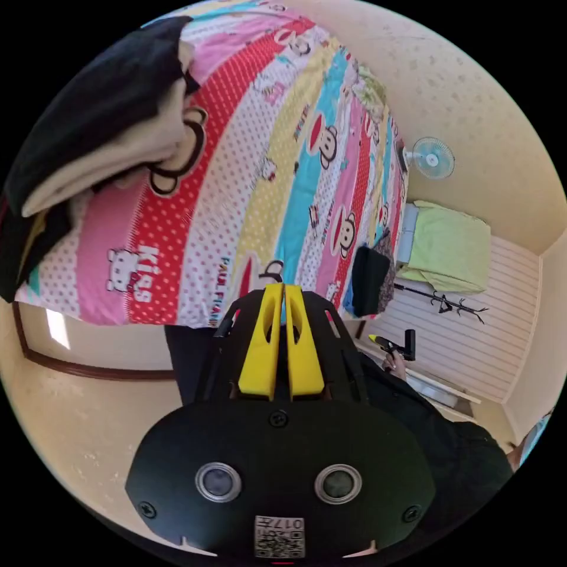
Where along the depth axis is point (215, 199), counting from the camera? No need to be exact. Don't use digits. thirty-four centimetres
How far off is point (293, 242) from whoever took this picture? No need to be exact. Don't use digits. fifty-four centimetres
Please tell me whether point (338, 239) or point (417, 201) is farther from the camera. point (417, 201)
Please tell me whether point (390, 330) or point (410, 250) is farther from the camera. point (390, 330)
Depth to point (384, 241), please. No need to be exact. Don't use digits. one hundred three centimetres
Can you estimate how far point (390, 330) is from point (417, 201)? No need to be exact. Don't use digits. two hundred twenty centimetres
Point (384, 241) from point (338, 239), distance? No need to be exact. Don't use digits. fifty-eight centimetres
